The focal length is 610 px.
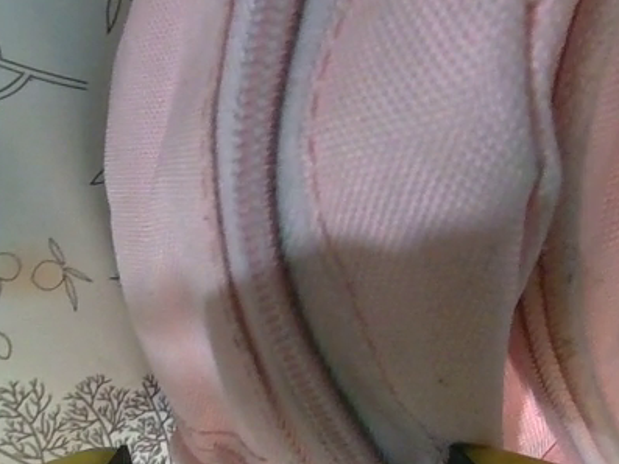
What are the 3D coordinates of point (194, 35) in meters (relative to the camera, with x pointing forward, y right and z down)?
(0.090, -0.017, -0.029)

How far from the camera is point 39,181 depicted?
0.122 meters

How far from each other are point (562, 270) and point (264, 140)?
0.184 ft

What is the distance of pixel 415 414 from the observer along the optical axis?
9.4cm

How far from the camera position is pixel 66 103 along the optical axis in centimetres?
12.1

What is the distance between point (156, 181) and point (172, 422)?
0.081 m

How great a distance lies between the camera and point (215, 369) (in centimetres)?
10.2

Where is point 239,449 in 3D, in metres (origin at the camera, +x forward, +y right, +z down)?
(0.111, -0.013, 0.040)

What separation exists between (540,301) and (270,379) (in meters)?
0.050

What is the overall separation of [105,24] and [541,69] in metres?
0.088

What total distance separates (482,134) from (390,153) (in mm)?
11

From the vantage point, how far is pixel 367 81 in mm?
77

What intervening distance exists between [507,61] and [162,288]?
6.9 cm

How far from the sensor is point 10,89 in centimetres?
11.5

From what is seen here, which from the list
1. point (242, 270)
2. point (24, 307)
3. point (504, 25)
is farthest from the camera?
point (24, 307)

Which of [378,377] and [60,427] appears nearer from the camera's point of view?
[378,377]

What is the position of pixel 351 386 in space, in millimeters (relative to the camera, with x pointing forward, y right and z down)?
(97, 7, 25)

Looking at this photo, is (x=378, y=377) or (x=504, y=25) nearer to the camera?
(x=504, y=25)

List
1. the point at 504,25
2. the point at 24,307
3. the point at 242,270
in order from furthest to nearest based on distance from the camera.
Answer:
the point at 24,307 > the point at 242,270 > the point at 504,25

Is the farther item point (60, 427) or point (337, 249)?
point (60, 427)

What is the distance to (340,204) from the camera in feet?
0.276

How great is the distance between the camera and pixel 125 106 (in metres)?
0.107

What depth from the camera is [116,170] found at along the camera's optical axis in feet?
0.371
